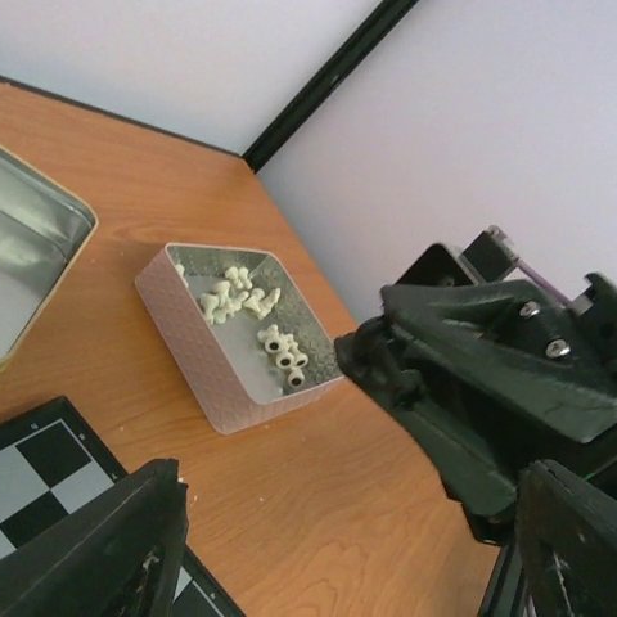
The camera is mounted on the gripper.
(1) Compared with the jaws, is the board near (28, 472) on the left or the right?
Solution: Left.
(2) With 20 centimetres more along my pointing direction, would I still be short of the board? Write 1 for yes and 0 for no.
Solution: 0
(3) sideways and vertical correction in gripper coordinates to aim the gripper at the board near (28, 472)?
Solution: Left by 17.8 centimetres, then down by 12.5 centimetres.
